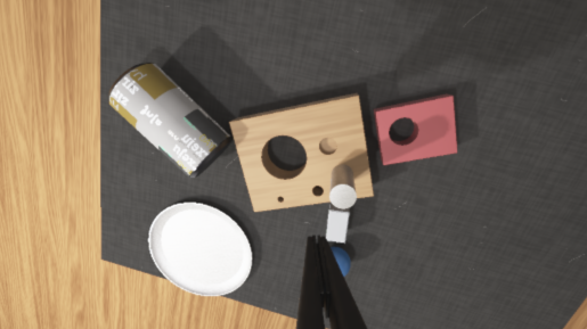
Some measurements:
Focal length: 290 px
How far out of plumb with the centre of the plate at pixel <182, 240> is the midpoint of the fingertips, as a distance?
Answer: 236 mm.
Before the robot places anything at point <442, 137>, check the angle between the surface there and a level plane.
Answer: 0 degrees.
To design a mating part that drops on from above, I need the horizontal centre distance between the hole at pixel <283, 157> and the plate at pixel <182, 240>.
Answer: 196 mm.
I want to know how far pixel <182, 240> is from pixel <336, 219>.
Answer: 227 mm.
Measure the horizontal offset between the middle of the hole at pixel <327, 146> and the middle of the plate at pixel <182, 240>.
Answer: 240 mm.
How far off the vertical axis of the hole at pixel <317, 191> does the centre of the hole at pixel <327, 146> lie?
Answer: 54 mm.
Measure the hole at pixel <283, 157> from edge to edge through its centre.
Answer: 52 mm.
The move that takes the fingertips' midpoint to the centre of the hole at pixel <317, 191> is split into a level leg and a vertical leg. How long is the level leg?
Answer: 48 mm.
